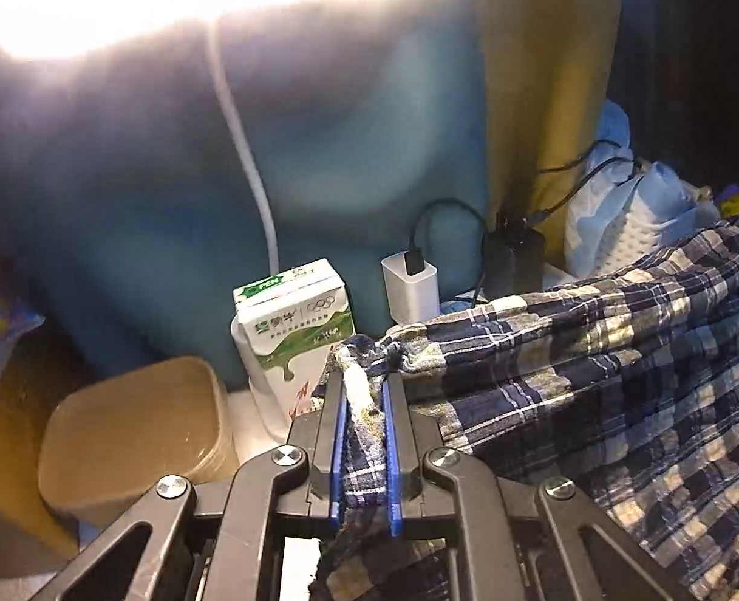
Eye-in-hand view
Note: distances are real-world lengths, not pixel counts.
How far is pixel <275, 304> to pixel <165, 420>? Round it. -> 12 centimeters
Estimate how far pixel <119, 42> lies from pixel <295, 402> in the physical scene. Round it. -> 24 centimeters
i need the depth for pixel <650, 95>
Round it. -> 30 centimeters
Need depth of pixel <119, 42> from the camera. Round it. -> 11 centimeters
Work out how far pixel <650, 95> is from pixel <215, 73>. Round it. -> 46 centimeters
As seen in the photo, which lies farther from the camera: pixel <275, 304> or pixel <215, 73>? -> pixel <275, 304>
Tell me the distance from the camera to pixel <295, 402>. Round it. -> 24 centimeters
